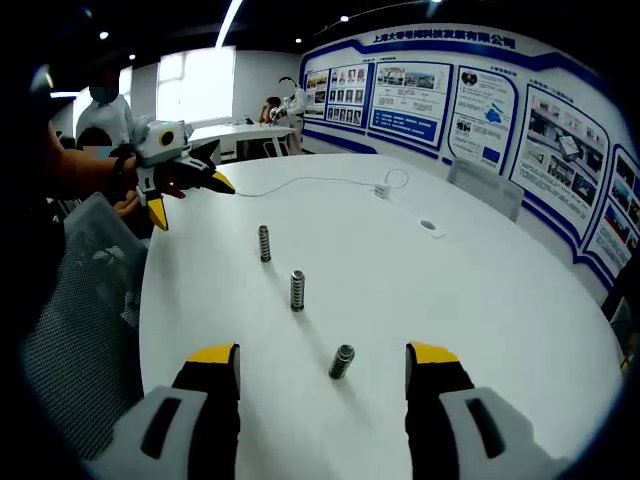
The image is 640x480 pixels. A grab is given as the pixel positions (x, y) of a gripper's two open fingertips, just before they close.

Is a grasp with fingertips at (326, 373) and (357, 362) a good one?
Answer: Yes

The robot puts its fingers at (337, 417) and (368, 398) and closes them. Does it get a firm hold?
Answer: No

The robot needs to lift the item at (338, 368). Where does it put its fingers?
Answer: [[322, 357], [359, 371]]

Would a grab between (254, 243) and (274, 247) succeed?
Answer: Yes

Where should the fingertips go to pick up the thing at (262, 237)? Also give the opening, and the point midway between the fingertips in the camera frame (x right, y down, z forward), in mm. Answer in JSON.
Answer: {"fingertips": [[250, 243], [280, 247]], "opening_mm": 47, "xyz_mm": [-87, -3, 303]}

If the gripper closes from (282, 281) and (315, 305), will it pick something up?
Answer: Yes

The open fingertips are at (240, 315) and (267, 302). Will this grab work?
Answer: No

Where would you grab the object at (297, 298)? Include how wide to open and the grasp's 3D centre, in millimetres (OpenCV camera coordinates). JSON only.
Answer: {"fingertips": [[281, 292], [312, 293]], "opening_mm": 36, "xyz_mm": [-30, 53, 239]}

